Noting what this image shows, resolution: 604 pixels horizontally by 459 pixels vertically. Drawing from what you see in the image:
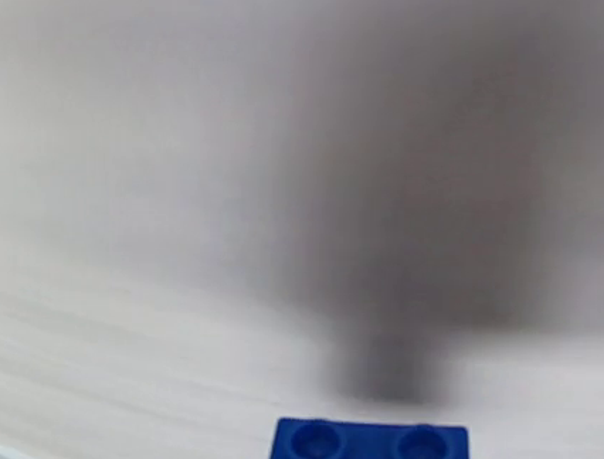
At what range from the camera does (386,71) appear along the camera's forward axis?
8.7 centimetres

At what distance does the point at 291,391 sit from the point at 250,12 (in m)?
0.081

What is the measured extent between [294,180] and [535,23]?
0.153 ft

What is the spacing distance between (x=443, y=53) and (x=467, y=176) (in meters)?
0.021

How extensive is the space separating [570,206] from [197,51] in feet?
0.216

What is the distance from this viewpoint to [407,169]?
9.5 cm

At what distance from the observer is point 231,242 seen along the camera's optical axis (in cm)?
11.1

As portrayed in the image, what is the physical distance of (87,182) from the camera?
112 mm

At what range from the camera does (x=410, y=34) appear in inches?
3.29

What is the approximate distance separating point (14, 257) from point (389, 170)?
0.091 m

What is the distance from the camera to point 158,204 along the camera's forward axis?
11.1 centimetres

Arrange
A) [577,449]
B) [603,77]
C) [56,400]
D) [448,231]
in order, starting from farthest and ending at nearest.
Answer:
[56,400]
[577,449]
[448,231]
[603,77]

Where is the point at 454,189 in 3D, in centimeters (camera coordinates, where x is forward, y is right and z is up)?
(9.5, 2.5, 0.6)

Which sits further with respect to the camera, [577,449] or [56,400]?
[56,400]

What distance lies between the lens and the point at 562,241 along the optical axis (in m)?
0.095

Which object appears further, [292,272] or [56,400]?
[56,400]

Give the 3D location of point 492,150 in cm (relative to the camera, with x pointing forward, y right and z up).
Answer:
(9.0, 3.0, 1.2)

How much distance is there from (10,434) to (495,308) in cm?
17.0

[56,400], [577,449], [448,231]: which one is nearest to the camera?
[448,231]

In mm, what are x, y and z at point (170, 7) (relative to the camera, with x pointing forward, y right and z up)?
(90, -22, 35)

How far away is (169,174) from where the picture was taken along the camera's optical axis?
10.7 centimetres

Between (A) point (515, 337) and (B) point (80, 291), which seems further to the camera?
(B) point (80, 291)

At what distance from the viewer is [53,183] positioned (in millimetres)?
115
